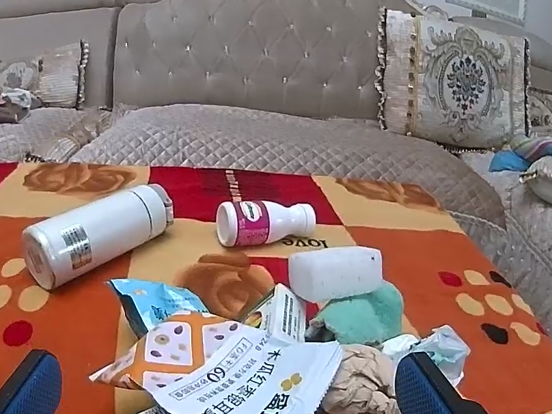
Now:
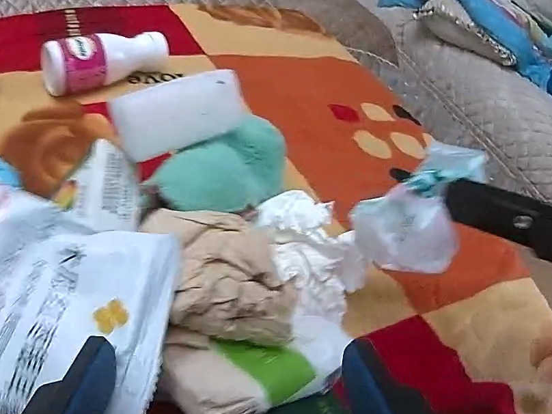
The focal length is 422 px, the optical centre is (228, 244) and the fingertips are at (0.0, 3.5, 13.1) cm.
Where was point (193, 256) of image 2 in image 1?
[346, 368]
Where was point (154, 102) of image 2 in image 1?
[330, 266]
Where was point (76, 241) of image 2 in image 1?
[277, 349]
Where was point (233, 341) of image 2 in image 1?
out of view
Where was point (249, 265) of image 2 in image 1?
[379, 380]
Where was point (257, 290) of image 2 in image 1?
[381, 397]
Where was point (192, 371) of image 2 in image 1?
out of view
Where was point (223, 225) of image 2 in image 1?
[363, 355]
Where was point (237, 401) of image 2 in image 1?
out of view
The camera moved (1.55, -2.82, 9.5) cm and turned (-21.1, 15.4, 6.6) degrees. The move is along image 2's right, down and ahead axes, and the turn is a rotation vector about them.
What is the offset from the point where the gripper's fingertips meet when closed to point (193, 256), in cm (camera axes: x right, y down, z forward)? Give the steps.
Same point in image 1: (346, 368)
Lens distortion: too large to triangulate
Depth by eye ≈ 14.1 cm
Right of the camera = (x - centre x) × depth / focal length = (193 - 228) × 14.1 / 422 = -1.2 cm
Down from the camera = (y - centre y) × depth / focal length = (256 - 244) × 14.1 / 422 = 0.4 cm
From the fingertips = (right, down, depth) - fingertips = (-1.2, 0.4, 14.1) - (0.0, 3.5, 13.1) = (-1.2, -3.1, 1.0) cm
Between the fingers? no
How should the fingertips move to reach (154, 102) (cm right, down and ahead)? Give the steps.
Same point in image 1: (330, 266)
Lens distortion: too large to triangulate
Depth by eye ≈ 18.5 cm
Right of the camera ≈ -3.4 cm
Down from the camera ≈ -6.5 cm
From the fingertips = (right, down, depth) - fingertips = (-3.4, -6.5, 18.5) - (0.0, 3.5, 13.1) = (-3.4, -10.0, 5.4) cm
Between the fingers? no
